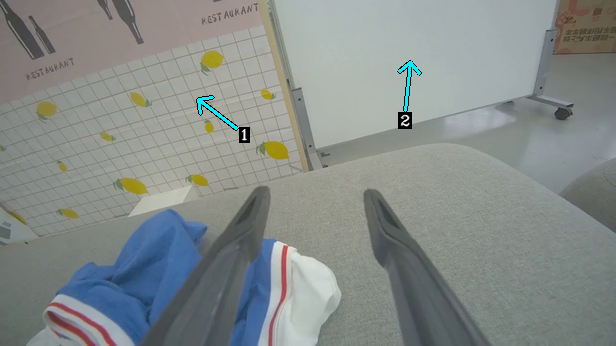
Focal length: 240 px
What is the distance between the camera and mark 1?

31.6 inches

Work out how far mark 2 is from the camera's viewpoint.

39.2 inches

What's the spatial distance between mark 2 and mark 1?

33.7 inches

